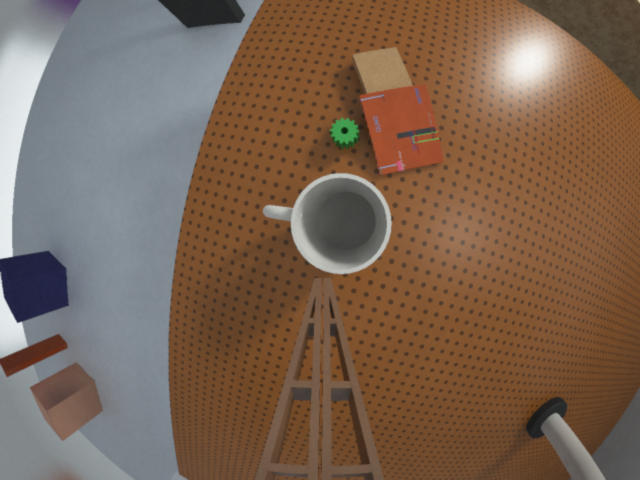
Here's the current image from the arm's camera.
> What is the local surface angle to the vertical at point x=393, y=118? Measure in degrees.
73
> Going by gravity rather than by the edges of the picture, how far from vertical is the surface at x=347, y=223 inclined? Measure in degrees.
90
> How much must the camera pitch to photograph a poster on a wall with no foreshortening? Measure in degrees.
80
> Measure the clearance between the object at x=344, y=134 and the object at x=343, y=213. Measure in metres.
0.045
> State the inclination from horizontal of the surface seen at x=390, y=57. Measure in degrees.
0
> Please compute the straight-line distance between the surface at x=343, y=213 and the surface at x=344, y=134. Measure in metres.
0.084
